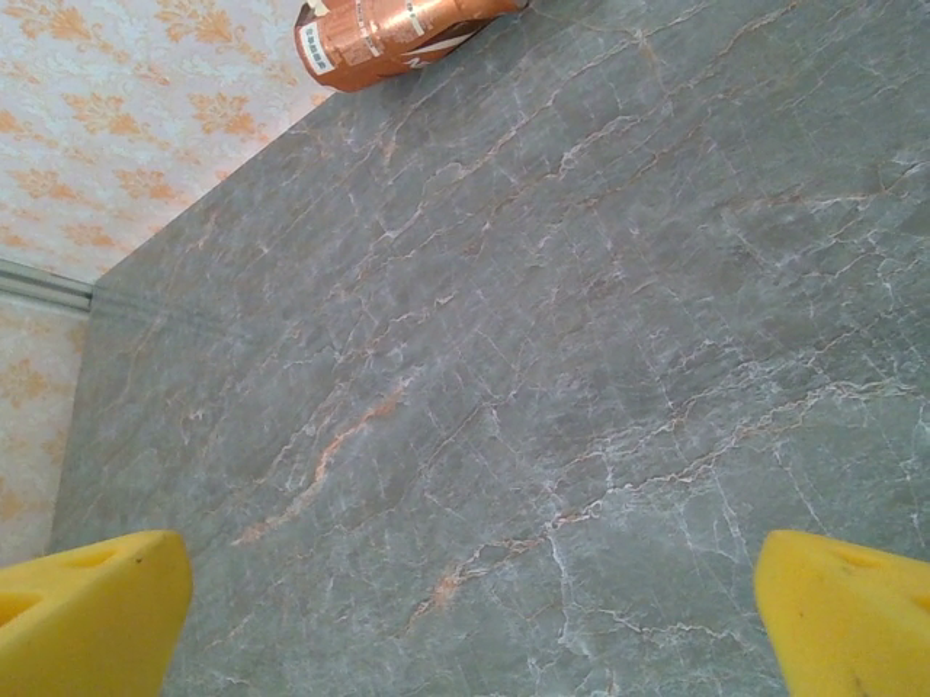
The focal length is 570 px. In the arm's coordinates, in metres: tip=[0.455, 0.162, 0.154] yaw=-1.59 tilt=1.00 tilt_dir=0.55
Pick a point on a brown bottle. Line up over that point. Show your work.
Brown bottle: pixel (353, 42)
Going straight down, the gripper lands at: (726, 547)
Offset right in the image ≈ -0.147 m
Offset up in the image ≈ 0.272 m
Image right, in the arm's axes = (cos(yaw), sin(yaw)) = (cos(-1.59), sin(-1.59)) = (-0.019, -1.000)
Image up, in the arm's axes = (-sin(yaw), cos(yaw)) = (1.000, -0.019)
Move = offset right · image right + offset up · image up = -0.147 · (-0.019, -1.000) + 0.272 · (1.000, -0.019) = (0.275, 0.142) m
New position = tip + move = (0.455, 0.162) + (0.275, 0.142) = (0.730, 0.304) m
Length of the move = √(0.275² + 0.142²) = 0.309 m
Lined up already (within 0.02 m)? 0.309 ≥ 0.02, so no
